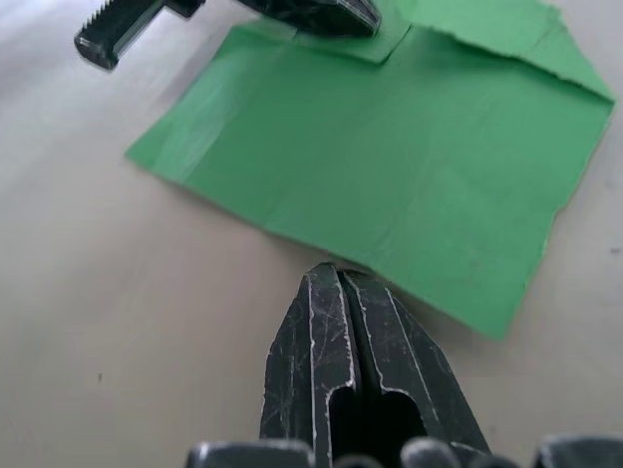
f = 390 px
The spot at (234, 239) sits 4.7 in from the camera.
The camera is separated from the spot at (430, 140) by 4.4 in.
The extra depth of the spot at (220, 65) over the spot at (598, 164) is 2.4 in.
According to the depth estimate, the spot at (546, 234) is 3.8 in from the camera.
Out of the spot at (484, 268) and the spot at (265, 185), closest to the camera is the spot at (484, 268).
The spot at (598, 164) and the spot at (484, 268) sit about 2.0 in from each other.
